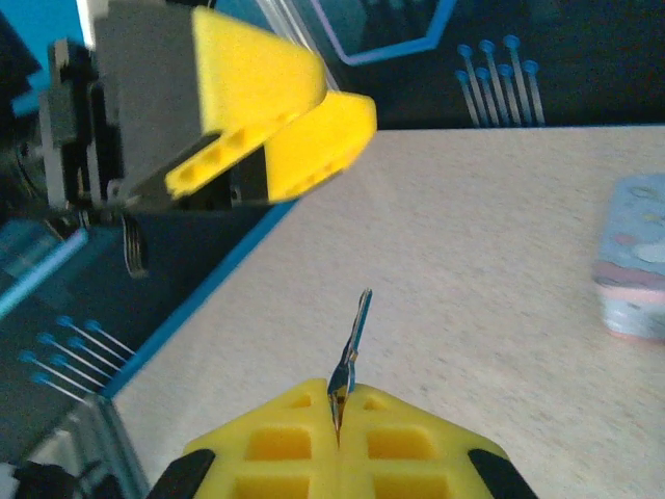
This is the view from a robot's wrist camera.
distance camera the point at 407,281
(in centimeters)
about 52.0 cm
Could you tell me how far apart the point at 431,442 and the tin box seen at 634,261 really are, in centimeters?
about 32.5 cm
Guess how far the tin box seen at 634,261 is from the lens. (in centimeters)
about 30.9 cm
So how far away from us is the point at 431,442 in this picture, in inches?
about 2.6 in
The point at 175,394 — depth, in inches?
about 23.5 in
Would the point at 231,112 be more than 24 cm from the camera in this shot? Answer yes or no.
no
